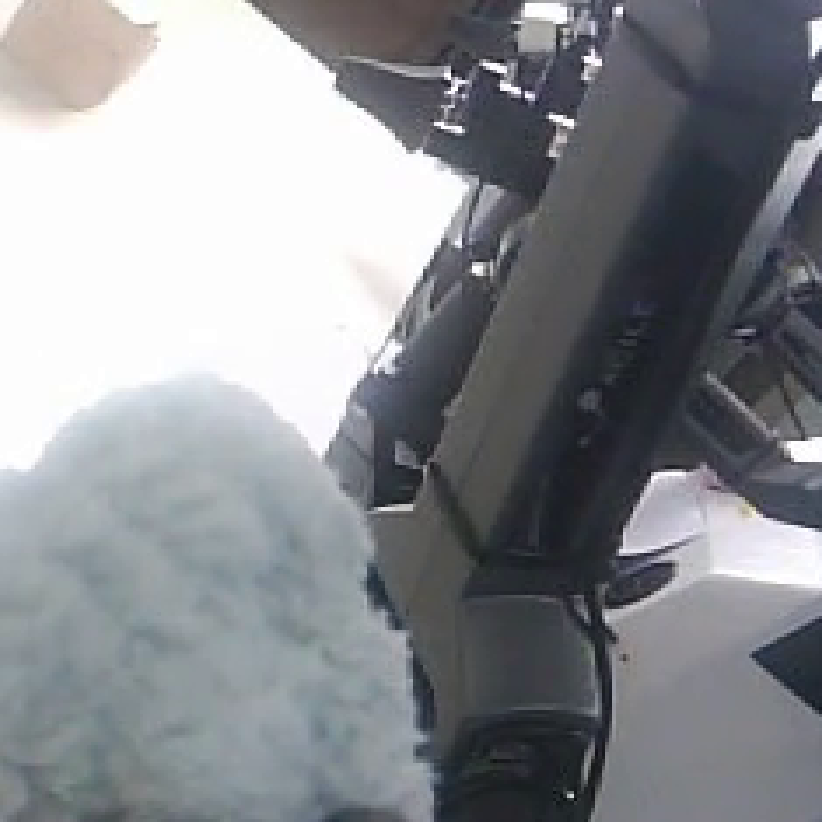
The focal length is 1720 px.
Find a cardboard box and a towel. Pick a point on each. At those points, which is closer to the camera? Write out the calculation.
Cardboard box: pixel (71, 26), depth ≈ 128.0 cm
Towel: pixel (152, 585), depth ≈ 12.0 cm
Comparison: 12.0 < 128.0
Closer to the camera: towel
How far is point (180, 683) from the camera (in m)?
0.12
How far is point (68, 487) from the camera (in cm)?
12.4
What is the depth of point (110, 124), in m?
1.29
